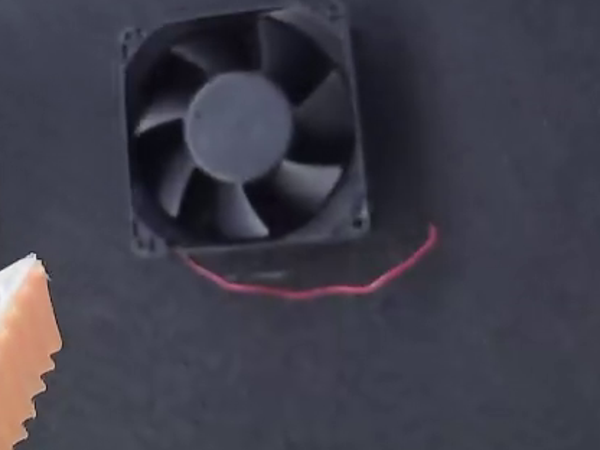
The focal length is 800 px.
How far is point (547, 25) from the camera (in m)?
0.331
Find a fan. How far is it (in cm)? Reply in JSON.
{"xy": [245, 129], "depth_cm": 30.1}
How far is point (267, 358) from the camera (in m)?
0.320
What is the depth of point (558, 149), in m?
0.324
